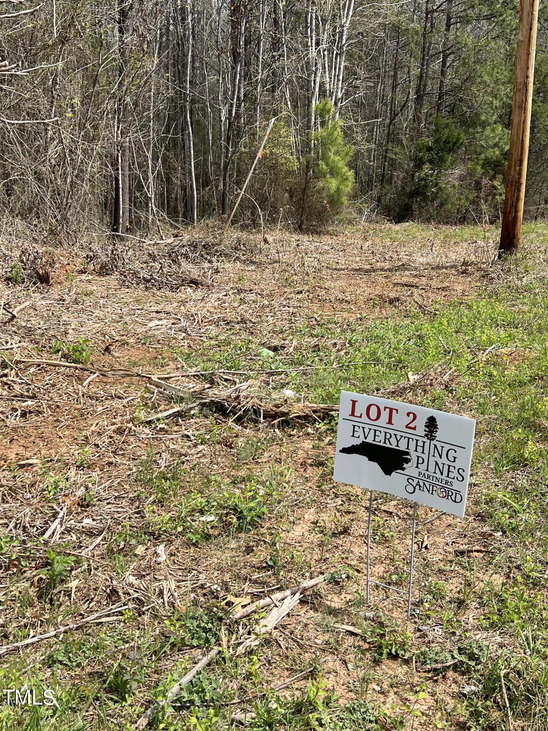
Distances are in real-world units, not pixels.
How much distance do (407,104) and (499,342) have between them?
19655mm

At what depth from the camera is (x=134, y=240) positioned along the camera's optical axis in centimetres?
1042

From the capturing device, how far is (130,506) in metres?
3.37

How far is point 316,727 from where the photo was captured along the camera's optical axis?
2.09 m

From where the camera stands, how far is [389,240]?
43.9 ft

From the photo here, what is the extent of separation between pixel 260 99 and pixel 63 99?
765cm

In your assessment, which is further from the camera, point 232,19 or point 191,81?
point 191,81

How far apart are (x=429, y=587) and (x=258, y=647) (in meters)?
0.85

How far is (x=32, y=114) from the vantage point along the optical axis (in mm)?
8961

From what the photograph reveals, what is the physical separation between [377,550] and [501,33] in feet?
68.8

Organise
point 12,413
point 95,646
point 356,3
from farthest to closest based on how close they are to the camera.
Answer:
point 356,3 → point 12,413 → point 95,646

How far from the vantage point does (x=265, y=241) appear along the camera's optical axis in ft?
36.7

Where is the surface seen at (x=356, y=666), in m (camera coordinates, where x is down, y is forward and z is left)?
(1.18, 2.40, -0.32)

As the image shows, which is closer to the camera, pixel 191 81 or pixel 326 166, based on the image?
pixel 326 166

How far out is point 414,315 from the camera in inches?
271

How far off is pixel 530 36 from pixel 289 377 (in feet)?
21.7

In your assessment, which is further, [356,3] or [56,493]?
[356,3]

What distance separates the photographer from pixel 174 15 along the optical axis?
58.5 ft

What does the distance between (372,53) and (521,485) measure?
23677 millimetres

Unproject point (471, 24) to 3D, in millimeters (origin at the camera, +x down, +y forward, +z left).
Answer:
(-11593, 20828, -6713)

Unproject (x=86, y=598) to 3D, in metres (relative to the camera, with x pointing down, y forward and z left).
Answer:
(1.04, 2.72, 0.83)

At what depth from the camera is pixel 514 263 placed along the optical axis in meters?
8.66

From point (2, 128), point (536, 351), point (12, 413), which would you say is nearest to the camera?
point (12, 413)
